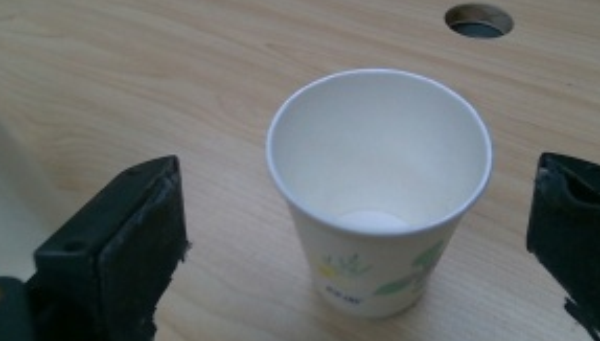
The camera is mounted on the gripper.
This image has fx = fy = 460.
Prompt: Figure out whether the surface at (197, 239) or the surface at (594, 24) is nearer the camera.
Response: The surface at (197, 239).

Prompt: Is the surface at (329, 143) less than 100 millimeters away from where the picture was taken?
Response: Nope.

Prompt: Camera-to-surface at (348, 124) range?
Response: 187 millimeters.

